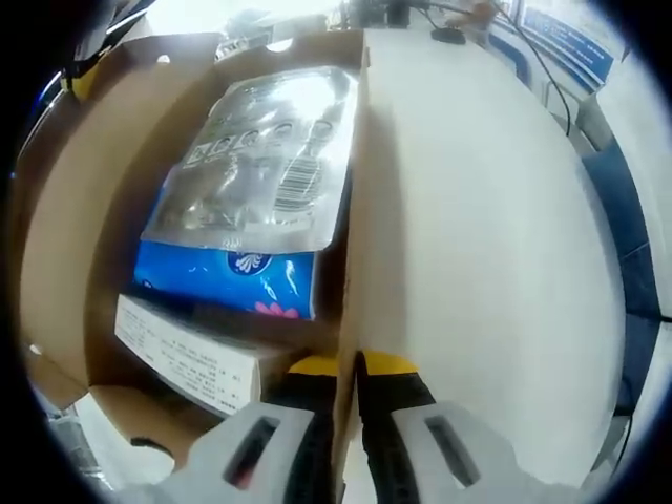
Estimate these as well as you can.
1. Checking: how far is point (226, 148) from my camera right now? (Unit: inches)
approx. 4.2 in
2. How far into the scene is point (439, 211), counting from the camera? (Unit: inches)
approx. 5.7 in
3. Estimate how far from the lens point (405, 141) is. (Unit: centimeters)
approx. 16.9 cm
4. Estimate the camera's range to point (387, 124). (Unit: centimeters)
approx. 17.9 cm
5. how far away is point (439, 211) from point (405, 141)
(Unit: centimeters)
approx. 7.3 cm
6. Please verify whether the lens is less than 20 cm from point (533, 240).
yes
